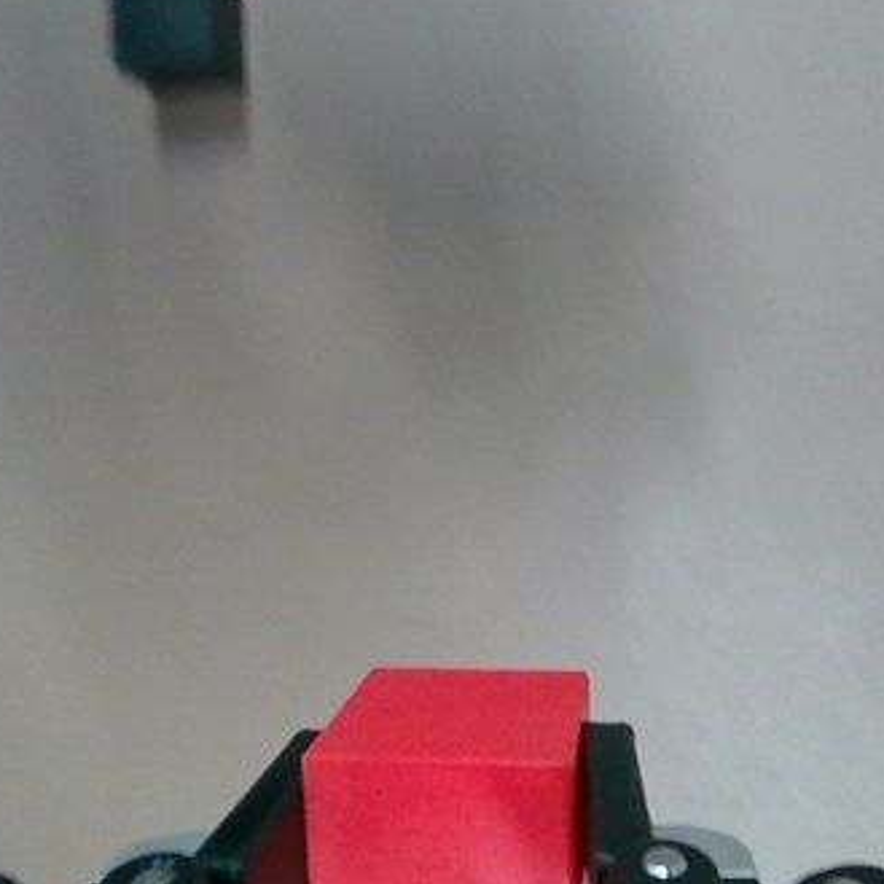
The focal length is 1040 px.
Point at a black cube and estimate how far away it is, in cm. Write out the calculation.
Location: (175, 6)
Endpoints: (114, 26), (241, 21)
Apparent size = √((241 − 114)² + (26 − 21)²) = 127 px
Actual size ≈ 4.2 cm
Distance from the camera = focal length × actual size ÷ apparent size = 1040 × 4.2 ÷ 127 = 34.4 cm
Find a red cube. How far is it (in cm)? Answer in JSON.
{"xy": [444, 772], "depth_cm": 13.1}
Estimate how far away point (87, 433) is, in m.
0.39
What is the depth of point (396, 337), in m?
0.37
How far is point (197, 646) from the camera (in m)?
0.38
